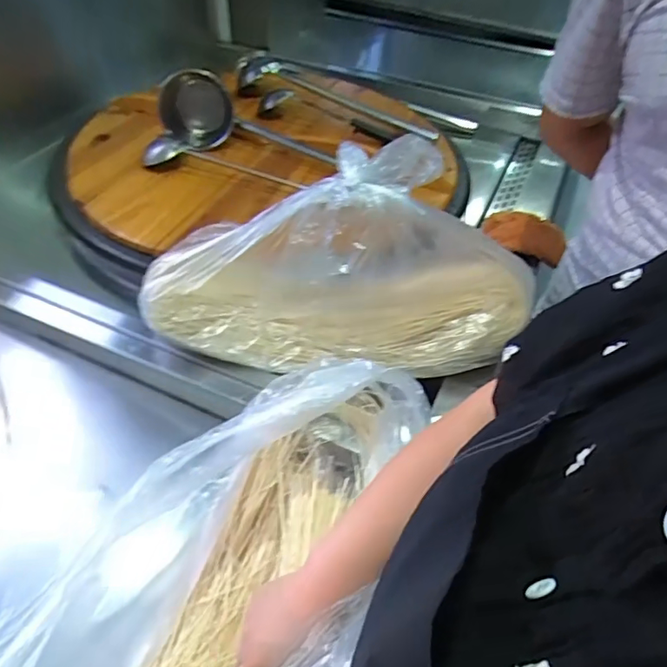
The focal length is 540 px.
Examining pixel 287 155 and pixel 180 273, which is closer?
pixel 180 273

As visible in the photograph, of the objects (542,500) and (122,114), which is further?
(122,114)

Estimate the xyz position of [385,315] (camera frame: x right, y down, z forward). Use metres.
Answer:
(0.072, -0.025, 0.757)

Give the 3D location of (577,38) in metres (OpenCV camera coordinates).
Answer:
(0.275, -0.333, 0.616)

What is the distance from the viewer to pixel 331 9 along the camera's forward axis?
6.242ft

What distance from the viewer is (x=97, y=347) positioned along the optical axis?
0.78 metres

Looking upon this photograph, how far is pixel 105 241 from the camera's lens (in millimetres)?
896

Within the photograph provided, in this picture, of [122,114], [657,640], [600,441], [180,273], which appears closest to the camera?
[657,640]

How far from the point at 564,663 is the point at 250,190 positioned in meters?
0.93

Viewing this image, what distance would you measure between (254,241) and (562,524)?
1.728 feet

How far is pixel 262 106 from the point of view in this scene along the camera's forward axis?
1.23 metres

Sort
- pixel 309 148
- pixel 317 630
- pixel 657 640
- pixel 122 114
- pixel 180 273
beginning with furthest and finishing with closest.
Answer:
1. pixel 122 114
2. pixel 309 148
3. pixel 180 273
4. pixel 317 630
5. pixel 657 640

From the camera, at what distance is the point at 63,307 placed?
0.80 metres

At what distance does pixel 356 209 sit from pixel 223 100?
613 mm

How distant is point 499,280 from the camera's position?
0.73 metres

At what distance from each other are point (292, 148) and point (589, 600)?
1.02m

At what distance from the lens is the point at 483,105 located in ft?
4.68

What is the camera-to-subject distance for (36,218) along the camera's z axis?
181.0cm

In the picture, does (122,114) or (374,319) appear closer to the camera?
(374,319)

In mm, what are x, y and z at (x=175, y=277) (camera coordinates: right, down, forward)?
(-207, -73, 712)

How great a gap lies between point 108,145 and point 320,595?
102.5 centimetres

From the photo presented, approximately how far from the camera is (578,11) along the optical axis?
1.983 ft

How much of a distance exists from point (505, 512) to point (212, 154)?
39.36 inches
